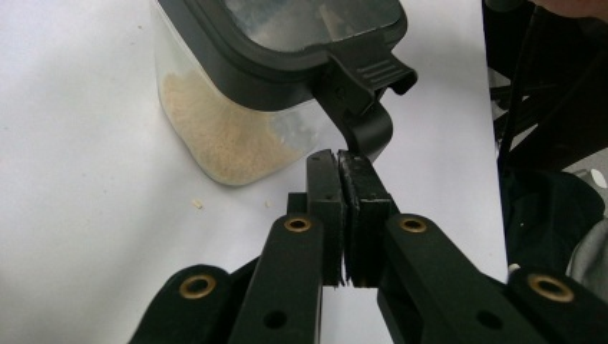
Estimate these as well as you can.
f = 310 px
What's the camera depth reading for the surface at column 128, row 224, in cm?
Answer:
About 13.3 centimeters.
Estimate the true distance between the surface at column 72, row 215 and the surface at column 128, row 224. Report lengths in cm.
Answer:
Roughly 2.1 centimeters.
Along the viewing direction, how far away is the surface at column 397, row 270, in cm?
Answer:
6.5 centimeters or so.
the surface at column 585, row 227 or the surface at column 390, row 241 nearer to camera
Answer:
Pretty sure it's the surface at column 390, row 241.
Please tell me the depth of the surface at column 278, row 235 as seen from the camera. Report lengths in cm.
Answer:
I'd say 6.8 centimeters.
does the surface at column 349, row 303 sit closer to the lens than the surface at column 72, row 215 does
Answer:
No.
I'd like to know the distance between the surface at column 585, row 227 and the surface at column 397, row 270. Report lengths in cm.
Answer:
28.5 centimeters
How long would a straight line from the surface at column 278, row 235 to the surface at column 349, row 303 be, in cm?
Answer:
Around 10.0 centimeters, point to point.
